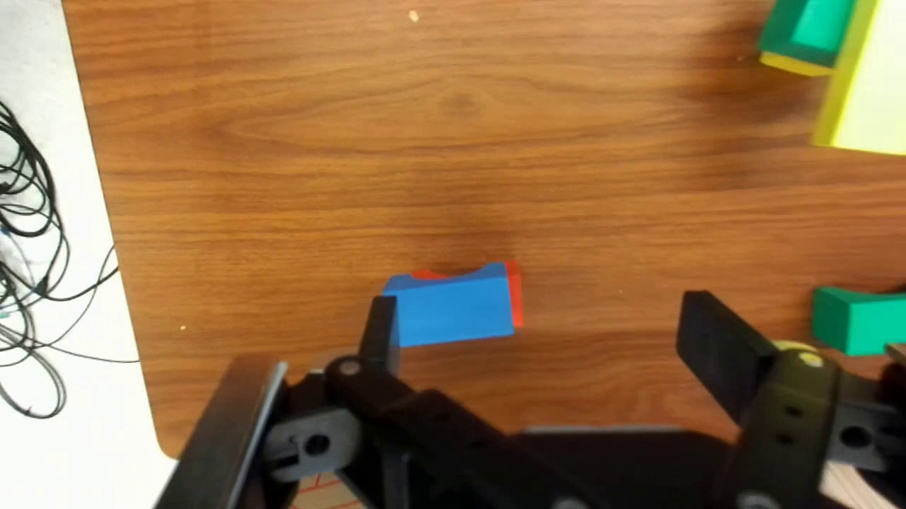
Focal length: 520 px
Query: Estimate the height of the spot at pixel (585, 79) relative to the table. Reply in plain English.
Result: Its height is 0.000 m.
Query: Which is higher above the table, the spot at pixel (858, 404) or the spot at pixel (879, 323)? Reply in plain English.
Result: It's the spot at pixel (858, 404).
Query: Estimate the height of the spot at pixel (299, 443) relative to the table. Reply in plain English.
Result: Its height is 0.208 m.
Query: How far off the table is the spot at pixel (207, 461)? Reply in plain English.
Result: Its height is 0.227 m.
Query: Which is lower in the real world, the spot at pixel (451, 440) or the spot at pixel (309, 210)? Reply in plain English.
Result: The spot at pixel (309, 210) is lower.
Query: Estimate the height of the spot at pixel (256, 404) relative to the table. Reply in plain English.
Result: Its height is 0.212 m.
